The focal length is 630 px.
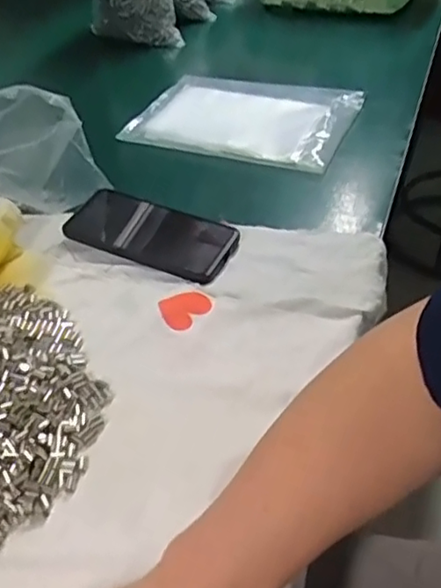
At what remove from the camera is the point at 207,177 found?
73.6 centimetres

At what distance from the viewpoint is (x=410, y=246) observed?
1731mm

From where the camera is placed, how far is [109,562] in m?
0.381

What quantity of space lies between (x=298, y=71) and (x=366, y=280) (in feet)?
2.176

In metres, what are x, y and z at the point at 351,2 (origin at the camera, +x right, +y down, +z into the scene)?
(0.215, -0.477, 1.031)

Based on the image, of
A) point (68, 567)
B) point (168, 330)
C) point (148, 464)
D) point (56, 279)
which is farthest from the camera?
point (56, 279)

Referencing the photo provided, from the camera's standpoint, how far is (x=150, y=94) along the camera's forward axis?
1078 mm

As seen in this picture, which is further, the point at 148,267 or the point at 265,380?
the point at 148,267

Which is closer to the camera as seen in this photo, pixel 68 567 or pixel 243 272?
pixel 68 567

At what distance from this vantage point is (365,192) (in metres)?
0.666

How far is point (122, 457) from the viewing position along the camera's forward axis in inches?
17.34

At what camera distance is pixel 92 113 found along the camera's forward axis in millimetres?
1102

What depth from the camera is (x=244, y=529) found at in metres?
0.323

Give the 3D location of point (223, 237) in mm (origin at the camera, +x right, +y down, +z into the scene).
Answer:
(3, -54, 606)

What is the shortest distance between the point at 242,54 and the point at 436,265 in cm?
91.7

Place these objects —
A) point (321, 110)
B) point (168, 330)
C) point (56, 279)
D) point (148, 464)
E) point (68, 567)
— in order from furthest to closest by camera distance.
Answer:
1. point (321, 110)
2. point (56, 279)
3. point (168, 330)
4. point (148, 464)
5. point (68, 567)

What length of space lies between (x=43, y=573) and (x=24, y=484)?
6.3 cm

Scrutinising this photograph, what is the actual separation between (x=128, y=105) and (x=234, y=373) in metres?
0.749

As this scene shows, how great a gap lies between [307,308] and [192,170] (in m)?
0.285

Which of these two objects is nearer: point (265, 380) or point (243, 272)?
point (265, 380)

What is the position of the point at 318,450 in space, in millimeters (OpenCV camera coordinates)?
(50, 80, 319)

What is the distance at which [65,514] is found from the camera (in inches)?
16.06

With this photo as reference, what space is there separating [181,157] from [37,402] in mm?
378
